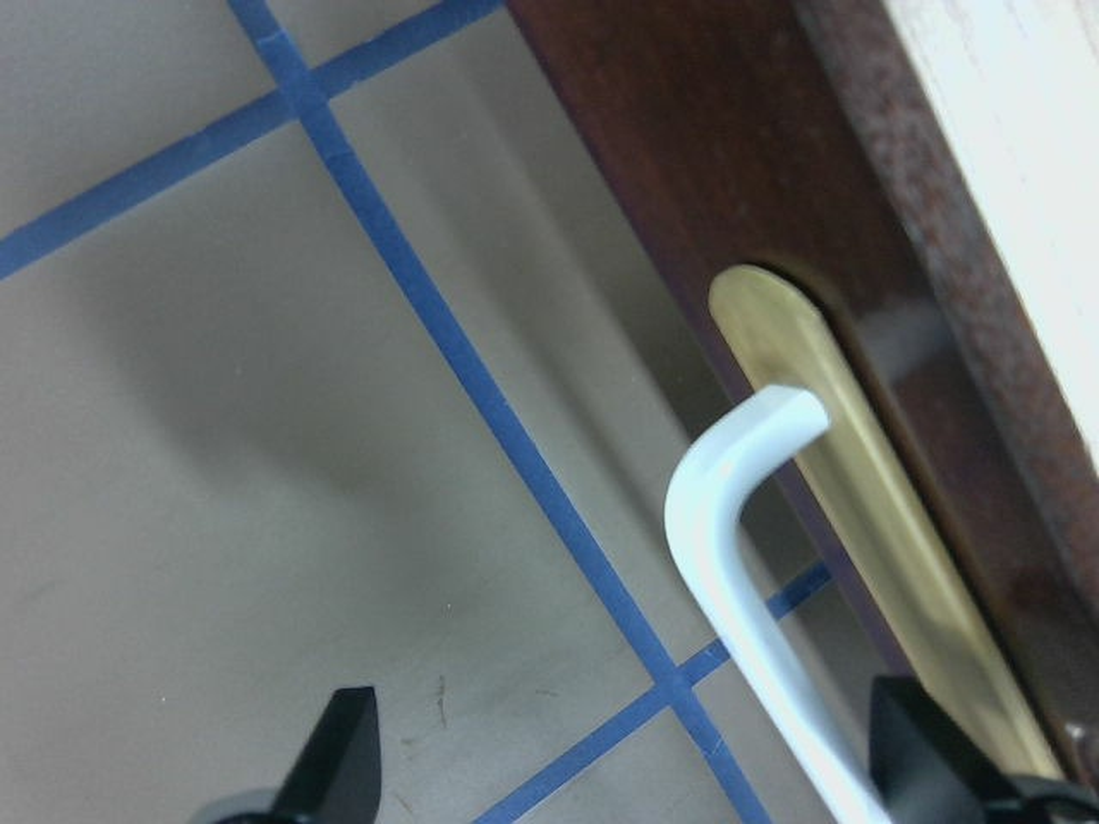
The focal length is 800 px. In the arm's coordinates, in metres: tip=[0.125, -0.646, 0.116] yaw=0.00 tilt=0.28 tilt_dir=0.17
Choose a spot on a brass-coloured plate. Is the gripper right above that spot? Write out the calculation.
Brass-coloured plate: pixel (859, 517)
Spot straight below the gripper: (500, 560)
Offset right in the picture: about 0.047 m
Offset up in the picture: about 0.036 m
Picture right, in the arm's axes = (cos(yaw), sin(yaw)) = (cos(0.00), sin(0.00)) = (1.000, 0.000)
Picture up, in the arm's axes = (-sin(yaw), cos(yaw)) = (0.000, 1.000)
Move = offset right * picture right + offset up * picture up = 0.047 * (1.000, 0.000) + 0.036 * (0.000, 1.000) = (0.047, 0.036) m
Target = tip + move = (0.125, -0.646) + (0.047, 0.036) = (0.172, -0.610) m
Distance to move = sqrt(0.047^2 + 0.036^2) = 0.059 m
Lined up (within 0.02 m)? 0.059 >= 0.02, so no
